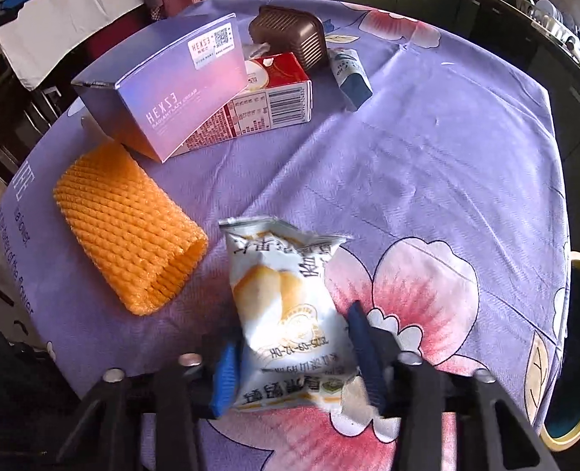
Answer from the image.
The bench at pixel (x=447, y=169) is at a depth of 6 inches.
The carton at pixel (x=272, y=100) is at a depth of 6 inches.
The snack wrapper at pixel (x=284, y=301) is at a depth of 4 inches.
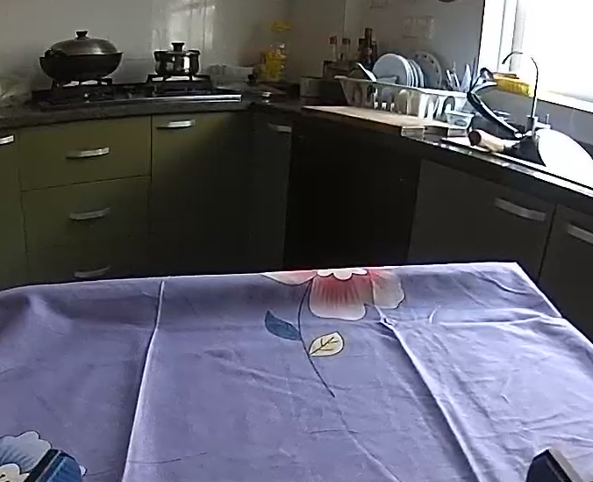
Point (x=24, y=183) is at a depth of 63 inches.
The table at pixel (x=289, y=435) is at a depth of 15 inches.
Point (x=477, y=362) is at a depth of 19 inches.
